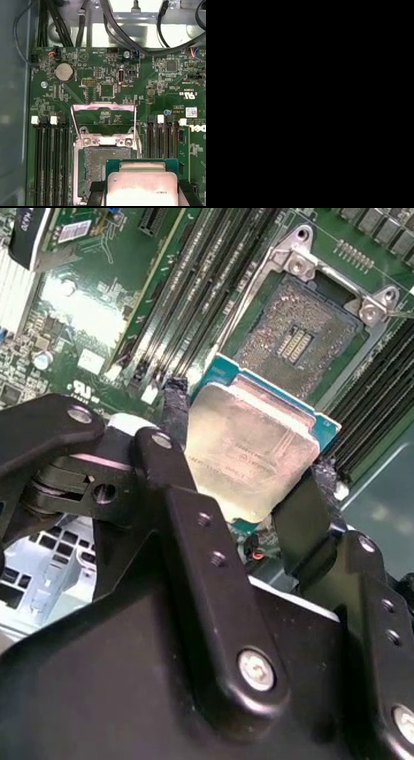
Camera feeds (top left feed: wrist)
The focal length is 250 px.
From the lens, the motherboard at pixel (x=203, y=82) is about 27.4 centimeters away.
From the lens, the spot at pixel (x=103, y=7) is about 21.9 centimeters away.
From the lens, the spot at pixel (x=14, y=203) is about 27.3 centimeters away.
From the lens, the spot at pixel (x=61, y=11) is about 31.1 centimeters away.
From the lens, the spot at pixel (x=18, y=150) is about 27.3 centimeters away.
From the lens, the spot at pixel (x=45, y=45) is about 30.5 centimeters away.
